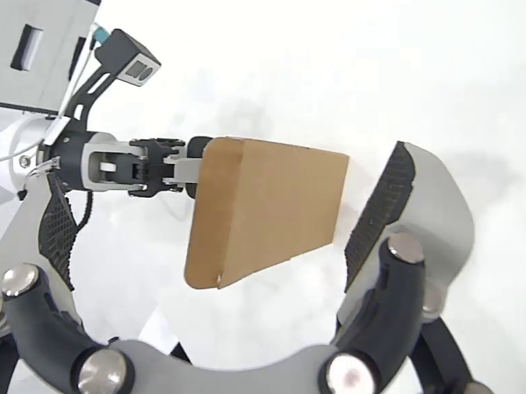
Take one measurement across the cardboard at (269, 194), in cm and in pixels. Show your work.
Actual size: about 7.5 cm
Edges: (258, 270), (277, 143)
Size in the image = sqrt((277 - 258)^2 + (270 - 143)^2) = 128 px
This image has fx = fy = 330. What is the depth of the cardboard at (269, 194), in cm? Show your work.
Depth = focal length * actual size / size in the image = 330 * 7.5 / 128 = 19.3 cm
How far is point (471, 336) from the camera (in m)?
0.218
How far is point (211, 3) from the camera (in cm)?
41.0
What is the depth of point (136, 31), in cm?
50.5
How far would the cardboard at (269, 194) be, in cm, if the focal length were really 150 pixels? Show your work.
Depth = focal length * actual size / size in the image = 150 * 7.5 / 128 = 8.8 cm
